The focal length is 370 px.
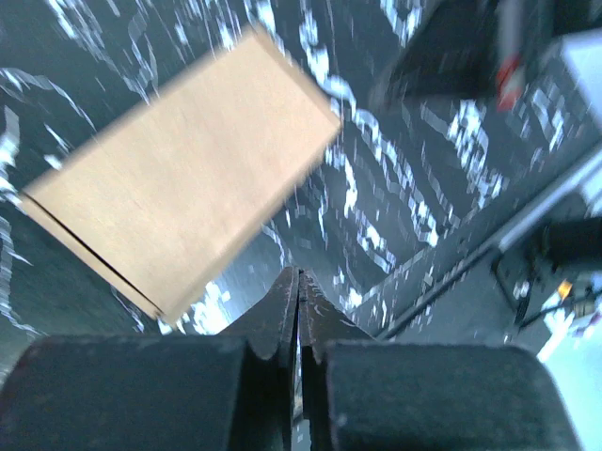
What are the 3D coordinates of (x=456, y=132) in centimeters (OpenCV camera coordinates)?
(16.5, -10.4, 38.9)

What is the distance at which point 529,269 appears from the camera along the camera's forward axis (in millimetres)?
386

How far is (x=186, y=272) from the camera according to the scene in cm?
20.2

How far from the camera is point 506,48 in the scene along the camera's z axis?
0.172 m

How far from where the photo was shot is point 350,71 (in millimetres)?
343

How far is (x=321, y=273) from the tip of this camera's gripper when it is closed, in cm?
14.7

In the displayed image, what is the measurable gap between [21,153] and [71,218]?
8.1 cm

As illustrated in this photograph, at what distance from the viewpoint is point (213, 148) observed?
0.221 metres

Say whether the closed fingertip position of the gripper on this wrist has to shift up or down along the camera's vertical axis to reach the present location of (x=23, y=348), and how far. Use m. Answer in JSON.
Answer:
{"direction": "down", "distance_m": 0.049}

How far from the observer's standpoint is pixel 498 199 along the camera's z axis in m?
0.398

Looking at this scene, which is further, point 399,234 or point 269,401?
point 399,234

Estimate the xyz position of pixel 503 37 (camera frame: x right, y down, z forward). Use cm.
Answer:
(9.5, -9.1, 17.1)

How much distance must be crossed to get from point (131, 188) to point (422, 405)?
0.657ft

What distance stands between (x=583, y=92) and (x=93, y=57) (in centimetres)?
60.5

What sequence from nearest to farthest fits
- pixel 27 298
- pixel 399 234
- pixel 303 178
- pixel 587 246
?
1. pixel 27 298
2. pixel 303 178
3. pixel 399 234
4. pixel 587 246

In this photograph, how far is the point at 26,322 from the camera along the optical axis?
211 mm

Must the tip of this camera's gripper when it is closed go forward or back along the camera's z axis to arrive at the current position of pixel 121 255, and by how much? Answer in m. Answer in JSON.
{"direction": "forward", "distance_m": 0.041}

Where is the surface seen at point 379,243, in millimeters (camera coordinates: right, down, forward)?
(68, 13, 323)

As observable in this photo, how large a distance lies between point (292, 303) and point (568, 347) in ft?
1.424

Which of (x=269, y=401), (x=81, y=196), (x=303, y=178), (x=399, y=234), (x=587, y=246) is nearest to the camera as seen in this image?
(x=269, y=401)

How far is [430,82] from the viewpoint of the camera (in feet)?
0.706

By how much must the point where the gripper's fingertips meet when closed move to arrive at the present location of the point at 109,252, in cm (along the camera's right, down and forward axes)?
(-9.8, -0.7, 3.9)

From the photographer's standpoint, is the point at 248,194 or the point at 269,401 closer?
the point at 269,401

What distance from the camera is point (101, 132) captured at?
0.245 meters

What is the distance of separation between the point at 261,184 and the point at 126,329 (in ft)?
0.412

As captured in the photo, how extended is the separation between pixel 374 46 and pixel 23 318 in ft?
1.190

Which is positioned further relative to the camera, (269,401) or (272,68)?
(272,68)
